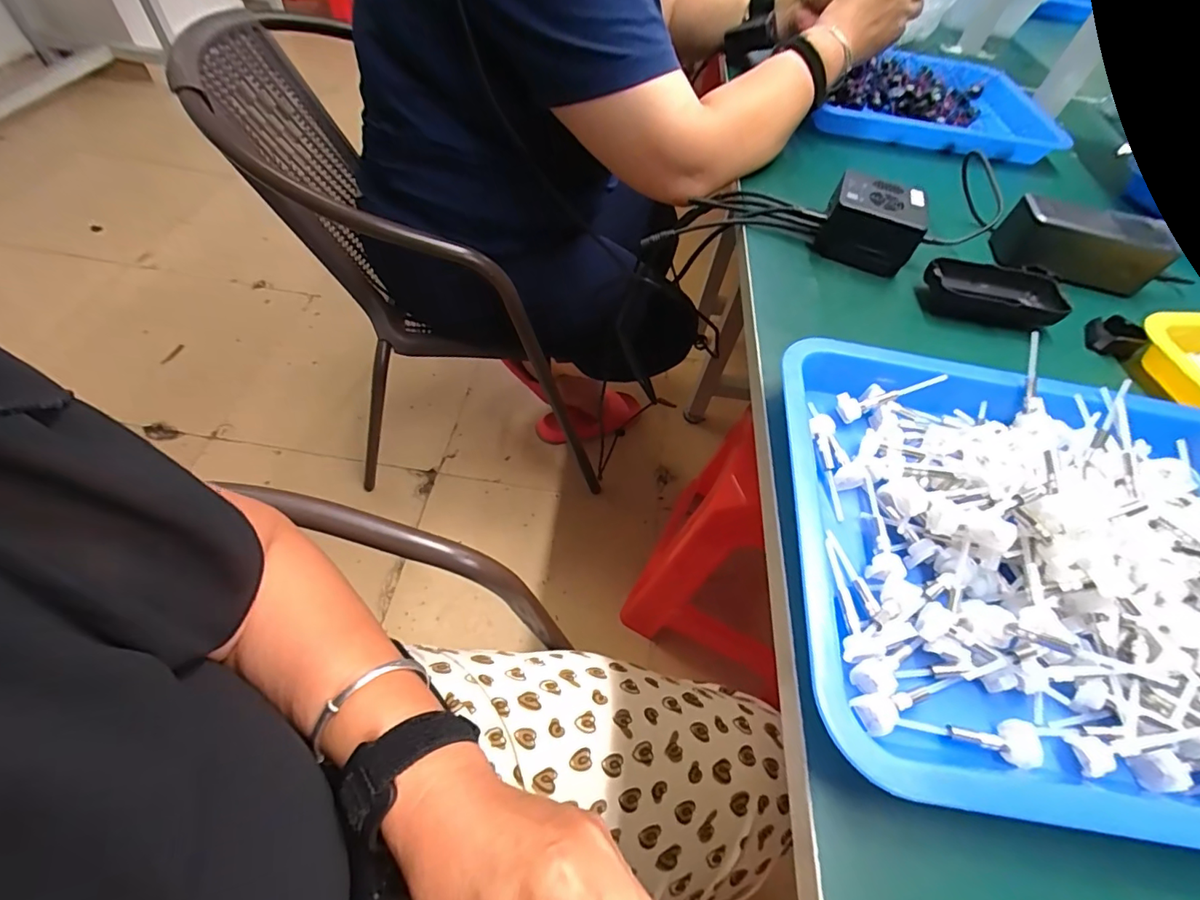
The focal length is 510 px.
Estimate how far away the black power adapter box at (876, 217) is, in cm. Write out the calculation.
Edge pixels: (827, 206), (923, 240)
Physical size ≈ 9.1 cm
Apparent size = √((923 - 827)² + (240 - 206)²) = 102 px
Distance from the camera = focal length · physical size / apparent size = 510 · 9.1 / 102 = 45.5 cm
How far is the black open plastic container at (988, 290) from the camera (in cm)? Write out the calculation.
Edge pixels: (924, 284), (1070, 308)
Physical size ≈ 12.6 cm
Apparent size = √((1070 - 924)² + (308 - 284)²) = 148 px
Distance from the camera = focal length · physical size / apparent size = 510 · 12.6 / 148 = 43.4 cm
